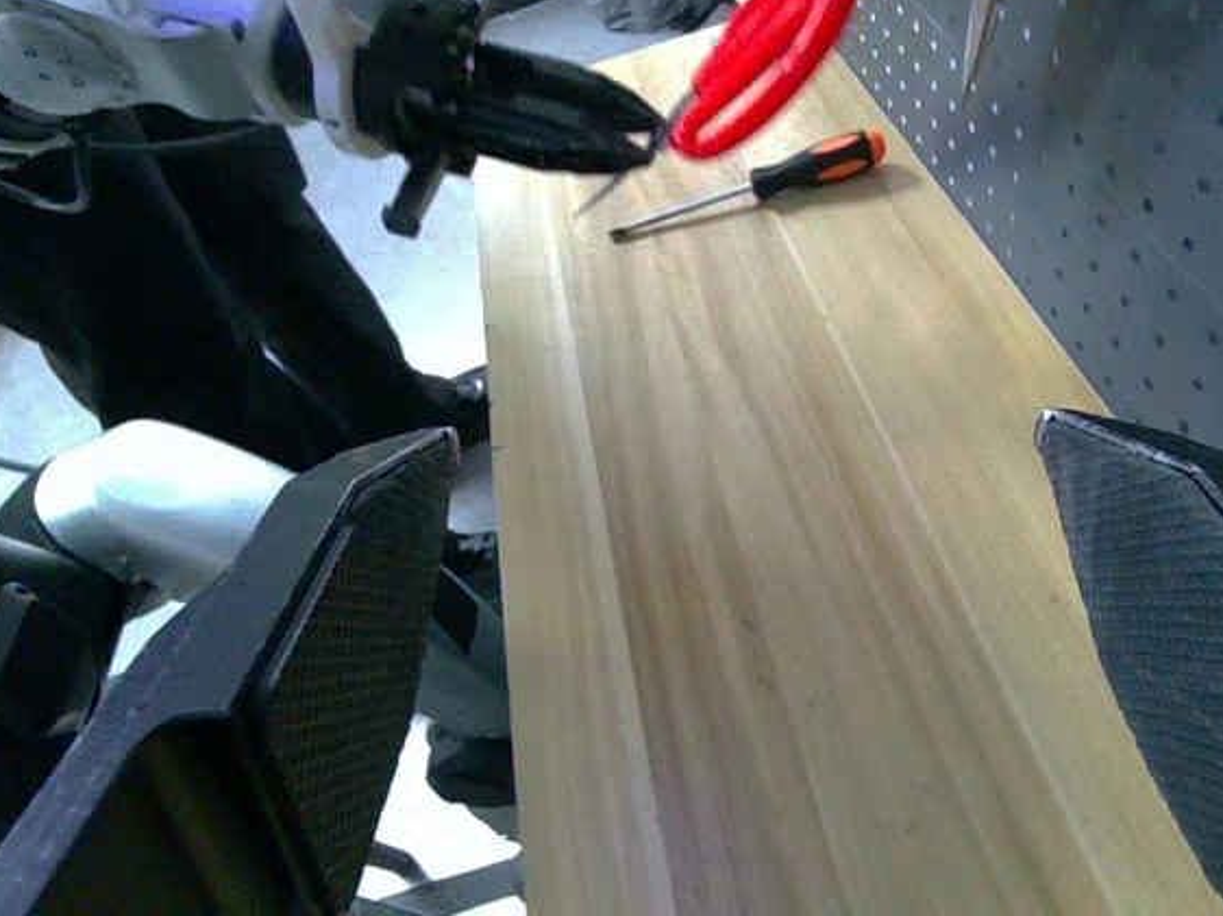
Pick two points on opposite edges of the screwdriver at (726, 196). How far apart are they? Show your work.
Actual span ~ 18.1 cm
Edge pixels: (610, 235), (884, 144)
Apparent span = sqrt((884 - 610)**2 + (235 - 144)**2) = 289 px
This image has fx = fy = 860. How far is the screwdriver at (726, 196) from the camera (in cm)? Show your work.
Depth = focal length * actual span / apparent span = 860 * 18.1 / 289 = 53.9 cm
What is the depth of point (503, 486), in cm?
43.1
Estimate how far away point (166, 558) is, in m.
0.43
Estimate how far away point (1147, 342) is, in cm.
36.4
